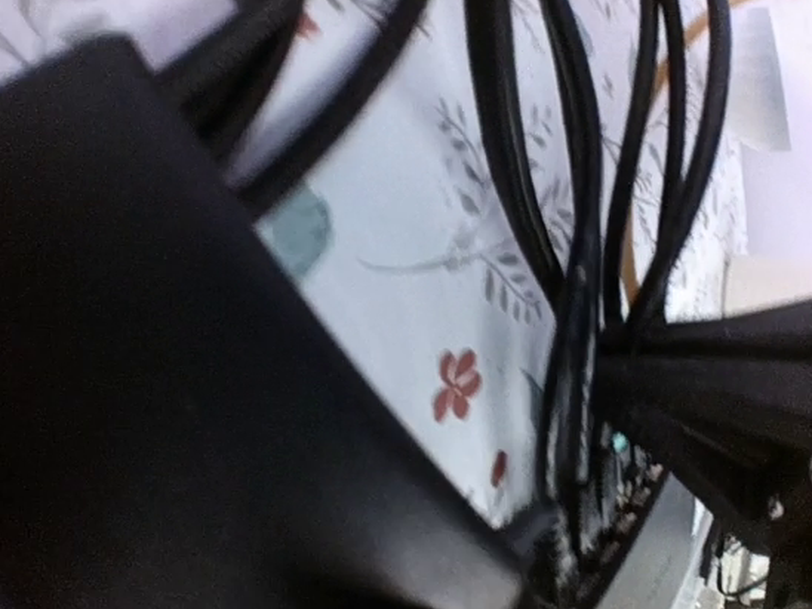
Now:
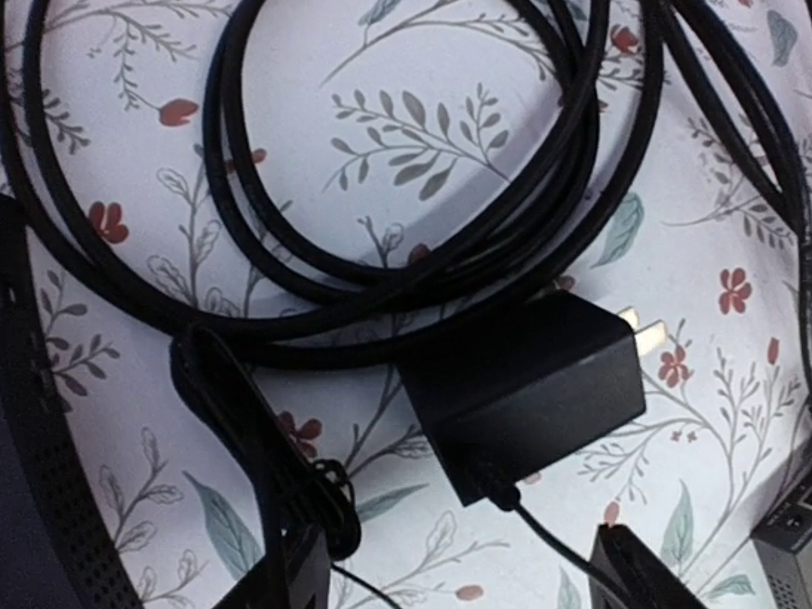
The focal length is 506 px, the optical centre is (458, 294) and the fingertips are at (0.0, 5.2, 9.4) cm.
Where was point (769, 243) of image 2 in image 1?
[513, 314]
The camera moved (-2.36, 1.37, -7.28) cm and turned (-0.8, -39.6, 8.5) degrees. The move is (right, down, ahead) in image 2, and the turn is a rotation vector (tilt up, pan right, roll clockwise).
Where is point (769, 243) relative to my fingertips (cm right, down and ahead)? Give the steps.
In image 1: (513, 314)
Lens distortion: too large to triangulate
Depth ≈ 16.0 cm
Right of the camera ≈ 11.4 cm
Down from the camera ≈ -1.8 cm
From the fingertips = (right, down, depth) − fingertips = (11.4, -1.8, 16.0) − (0.0, 5.2, 9.4) = (11.4, -7.0, 6.6) cm
If I closed now, would that point be between the fingertips? no
